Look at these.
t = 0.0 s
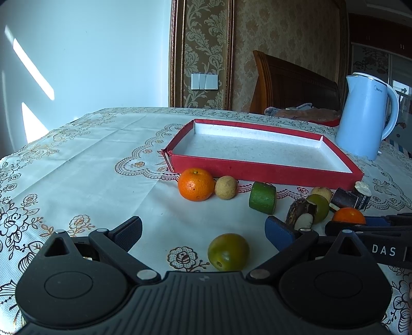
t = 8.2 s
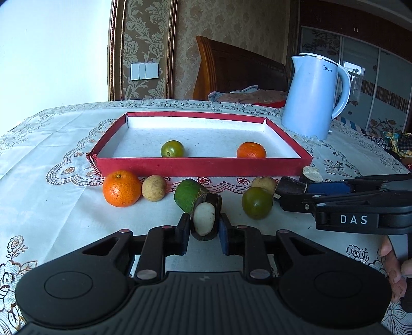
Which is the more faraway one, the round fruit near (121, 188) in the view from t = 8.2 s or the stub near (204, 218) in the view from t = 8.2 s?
round fruit
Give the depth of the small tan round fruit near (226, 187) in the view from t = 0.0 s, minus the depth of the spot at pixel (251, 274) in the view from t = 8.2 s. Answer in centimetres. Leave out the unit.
16.5
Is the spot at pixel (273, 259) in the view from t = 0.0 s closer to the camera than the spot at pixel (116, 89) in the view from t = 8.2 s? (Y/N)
Y
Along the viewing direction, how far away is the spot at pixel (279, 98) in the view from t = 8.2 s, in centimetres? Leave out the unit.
157.9
